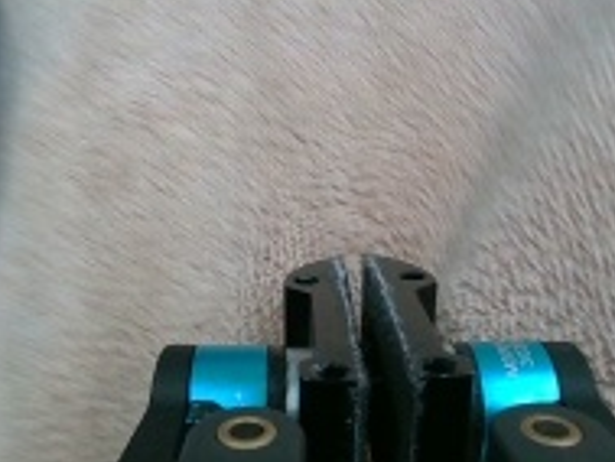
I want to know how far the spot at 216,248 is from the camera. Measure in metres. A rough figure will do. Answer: Somewhere near 0.16 m.
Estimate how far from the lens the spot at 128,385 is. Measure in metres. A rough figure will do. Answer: It's 0.14 m away.
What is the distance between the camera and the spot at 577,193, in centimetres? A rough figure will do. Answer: Approximately 12 cm.
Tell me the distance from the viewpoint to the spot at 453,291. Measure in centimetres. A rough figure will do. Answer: About 13 cm.
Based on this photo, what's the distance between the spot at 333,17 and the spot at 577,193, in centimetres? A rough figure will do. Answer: About 8 cm apart.
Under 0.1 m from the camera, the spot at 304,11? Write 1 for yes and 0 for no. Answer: 0
